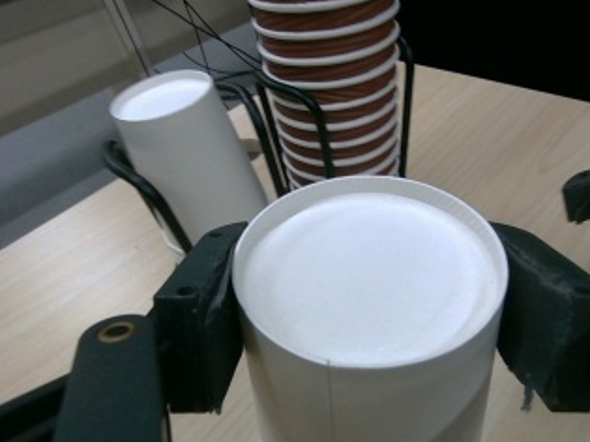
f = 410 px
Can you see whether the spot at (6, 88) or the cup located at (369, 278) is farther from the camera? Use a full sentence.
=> From the camera's viewpoint, the farther of the spot at (6, 88) and the cup located at (369, 278) is the spot at (6, 88).
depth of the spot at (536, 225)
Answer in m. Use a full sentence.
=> Relative to the camera, the spot at (536, 225) sits at a depth of 0.288 meters.
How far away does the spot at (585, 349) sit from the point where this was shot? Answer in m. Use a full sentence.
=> The spot at (585, 349) appears at a camera distance of 0.063 meters.
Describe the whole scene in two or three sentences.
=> A dark gripper holds an upside-down white paper cup above a light wooden table. Behind it, a black wire rack holds a stack of brown ridged cups with white rims and another upside-down white cup. The background is grey on the left and black at the top right.
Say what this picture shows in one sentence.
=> The picture shows a gripper grasping an upturned white paper cup, with more cups in a black wire holder on a light wooden table behind it.
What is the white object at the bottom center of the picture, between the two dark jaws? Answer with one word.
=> Cup
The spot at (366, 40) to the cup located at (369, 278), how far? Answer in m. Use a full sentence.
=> Measured point to point, the spot at (366, 40) and the cup located at (369, 278) are 0.179 meters apart.
